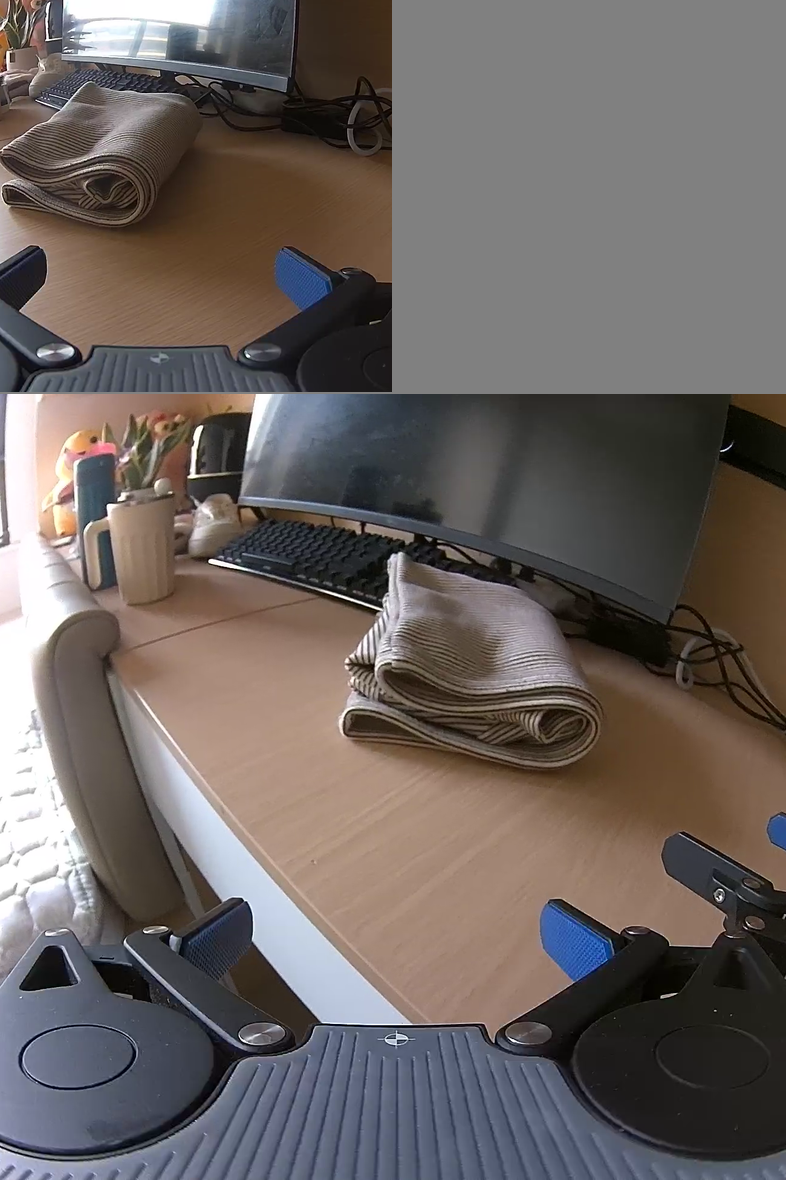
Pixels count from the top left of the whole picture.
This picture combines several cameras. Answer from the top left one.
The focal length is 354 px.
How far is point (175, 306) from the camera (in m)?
0.188
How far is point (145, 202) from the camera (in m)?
0.258
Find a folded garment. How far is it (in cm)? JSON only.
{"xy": [102, 150], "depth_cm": 27.1}
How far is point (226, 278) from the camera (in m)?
0.212
